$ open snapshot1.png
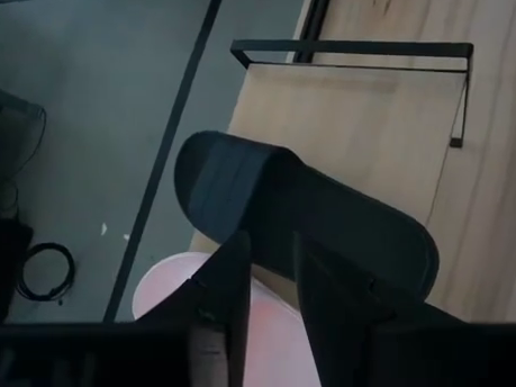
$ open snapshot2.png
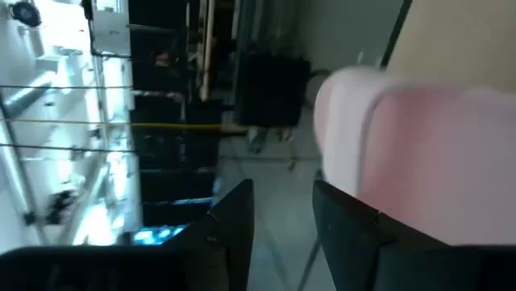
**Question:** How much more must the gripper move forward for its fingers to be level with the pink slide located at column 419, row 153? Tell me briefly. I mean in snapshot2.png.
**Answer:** 3.7 centimeters from the fingertips.

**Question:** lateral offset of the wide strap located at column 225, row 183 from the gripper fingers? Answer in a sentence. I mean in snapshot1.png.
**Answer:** That's 2.2 centimeters left.

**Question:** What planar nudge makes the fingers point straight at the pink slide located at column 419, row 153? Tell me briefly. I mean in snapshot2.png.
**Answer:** Just 7.8 centimeters right and 0.3 centimeters up.

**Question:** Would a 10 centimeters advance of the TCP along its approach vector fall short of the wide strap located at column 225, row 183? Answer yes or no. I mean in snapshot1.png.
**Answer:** yes

